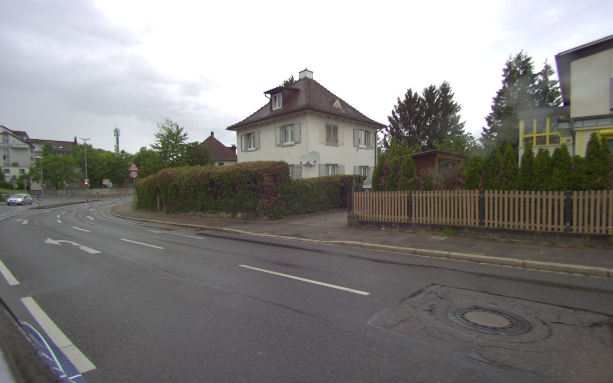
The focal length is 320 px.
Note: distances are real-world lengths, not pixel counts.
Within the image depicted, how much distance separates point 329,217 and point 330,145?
8224mm

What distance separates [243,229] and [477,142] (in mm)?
29498

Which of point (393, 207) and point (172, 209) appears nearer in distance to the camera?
point (393, 207)

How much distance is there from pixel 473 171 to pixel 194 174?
13286 mm

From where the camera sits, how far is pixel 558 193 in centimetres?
792

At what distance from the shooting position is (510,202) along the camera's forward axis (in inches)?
345

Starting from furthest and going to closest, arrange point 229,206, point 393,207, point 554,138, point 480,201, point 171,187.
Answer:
point 554,138 → point 171,187 → point 229,206 → point 393,207 → point 480,201

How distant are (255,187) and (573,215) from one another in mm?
10947

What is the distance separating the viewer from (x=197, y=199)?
17773 mm

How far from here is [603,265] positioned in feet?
18.0

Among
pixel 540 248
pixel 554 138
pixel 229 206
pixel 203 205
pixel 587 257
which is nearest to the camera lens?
pixel 587 257

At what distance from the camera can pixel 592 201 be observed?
765 cm

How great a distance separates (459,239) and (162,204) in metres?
20.9

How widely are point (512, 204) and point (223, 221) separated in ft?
38.8

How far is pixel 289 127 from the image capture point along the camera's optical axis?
71.2 feet

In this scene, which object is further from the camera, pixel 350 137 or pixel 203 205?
pixel 350 137

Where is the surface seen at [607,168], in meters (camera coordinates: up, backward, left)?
(0.49, -7.56, -7.27)

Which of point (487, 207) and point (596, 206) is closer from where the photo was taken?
point (596, 206)

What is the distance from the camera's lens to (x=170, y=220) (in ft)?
57.6

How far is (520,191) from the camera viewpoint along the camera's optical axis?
8.50 meters

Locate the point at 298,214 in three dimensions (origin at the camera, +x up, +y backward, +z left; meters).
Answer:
(-1.15, -15.44, 0.14)

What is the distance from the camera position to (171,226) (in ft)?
50.2

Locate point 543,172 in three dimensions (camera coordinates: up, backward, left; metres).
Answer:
(0.45, -8.28, -6.28)
